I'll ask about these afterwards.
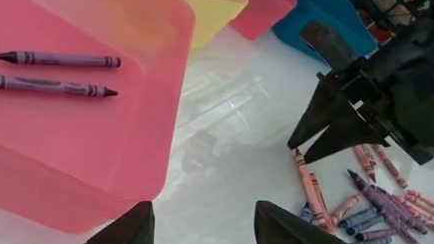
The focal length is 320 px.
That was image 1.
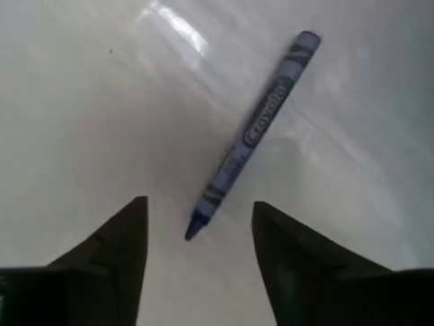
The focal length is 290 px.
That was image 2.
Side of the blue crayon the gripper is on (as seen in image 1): left
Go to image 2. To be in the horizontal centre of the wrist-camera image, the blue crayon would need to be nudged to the left.
